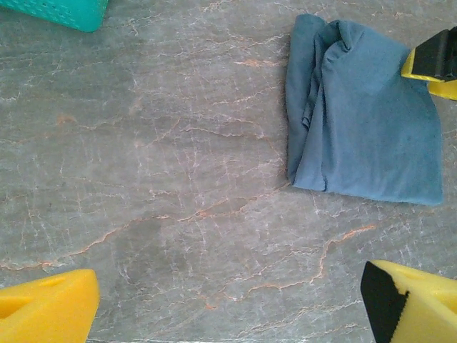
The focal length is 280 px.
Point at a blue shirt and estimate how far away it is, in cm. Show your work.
Position in the image: (364, 121)
Opposite edges: (359, 196), (373, 30)
Apparent size = sqrt((373 - 359)**2 + (196 - 30)**2) = 167 px
True size ~ 20.3 cm
Depth = focal length * true size / apparent size = 280 * 20.3 / 167 = 34.0 cm
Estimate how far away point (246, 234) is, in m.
0.329
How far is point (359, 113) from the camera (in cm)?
36.3
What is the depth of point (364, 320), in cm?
34.8
